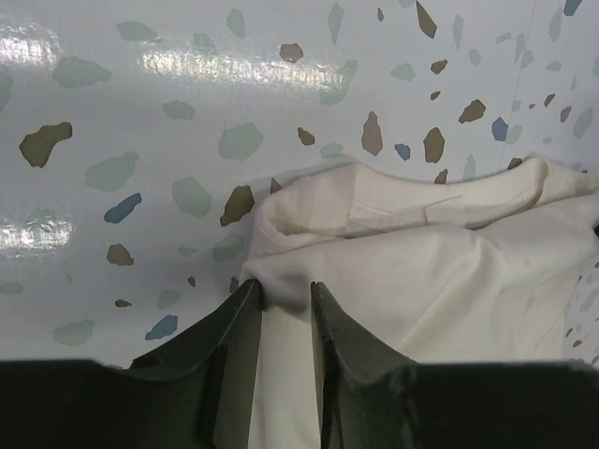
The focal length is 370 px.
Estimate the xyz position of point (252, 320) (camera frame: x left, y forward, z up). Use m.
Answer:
(0.017, 0.119, -0.030)

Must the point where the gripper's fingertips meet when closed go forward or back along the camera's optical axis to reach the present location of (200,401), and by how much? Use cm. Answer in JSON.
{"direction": "back", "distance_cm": 8.8}

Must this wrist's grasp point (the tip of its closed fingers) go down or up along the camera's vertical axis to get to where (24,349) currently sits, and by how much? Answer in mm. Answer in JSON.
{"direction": "down", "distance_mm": 24}

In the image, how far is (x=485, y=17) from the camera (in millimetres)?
185

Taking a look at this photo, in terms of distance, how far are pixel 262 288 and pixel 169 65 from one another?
3.67 inches

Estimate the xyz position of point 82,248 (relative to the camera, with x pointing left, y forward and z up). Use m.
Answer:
(0.087, 0.142, -0.008)

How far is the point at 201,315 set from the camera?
0.17 m

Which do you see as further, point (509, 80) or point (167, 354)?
point (509, 80)

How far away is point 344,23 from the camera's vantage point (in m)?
0.16

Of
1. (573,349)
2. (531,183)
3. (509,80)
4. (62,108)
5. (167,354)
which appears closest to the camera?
(167,354)

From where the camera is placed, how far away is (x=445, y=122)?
195 millimetres

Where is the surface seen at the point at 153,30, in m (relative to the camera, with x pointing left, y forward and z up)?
(0.055, 0.130, 0.071)

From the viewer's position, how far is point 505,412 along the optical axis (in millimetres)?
31

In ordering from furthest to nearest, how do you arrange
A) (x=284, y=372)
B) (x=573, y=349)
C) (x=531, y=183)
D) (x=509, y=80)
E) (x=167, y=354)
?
(x=573, y=349), (x=531, y=183), (x=509, y=80), (x=284, y=372), (x=167, y=354)

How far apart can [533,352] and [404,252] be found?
0.603ft

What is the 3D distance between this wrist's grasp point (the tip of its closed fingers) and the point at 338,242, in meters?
0.03

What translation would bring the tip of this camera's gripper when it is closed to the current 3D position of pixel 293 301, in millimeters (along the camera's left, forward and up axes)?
(-3, 8, -7)

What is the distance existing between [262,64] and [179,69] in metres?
0.03

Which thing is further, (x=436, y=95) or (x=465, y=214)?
(x=465, y=214)

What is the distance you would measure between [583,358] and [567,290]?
5.43 inches

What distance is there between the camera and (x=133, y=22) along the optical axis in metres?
0.13

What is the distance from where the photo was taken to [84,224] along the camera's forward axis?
0.14 m

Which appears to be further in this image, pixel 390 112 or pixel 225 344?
pixel 390 112

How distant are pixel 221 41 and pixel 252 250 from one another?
8.4cm

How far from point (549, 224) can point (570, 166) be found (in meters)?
0.07

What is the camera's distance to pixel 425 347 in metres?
0.20

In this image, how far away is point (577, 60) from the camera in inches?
8.74
